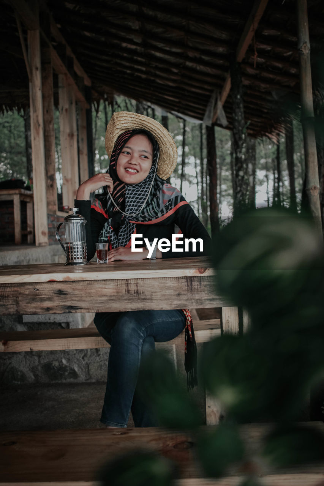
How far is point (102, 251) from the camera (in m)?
1.606
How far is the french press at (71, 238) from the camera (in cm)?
155.5
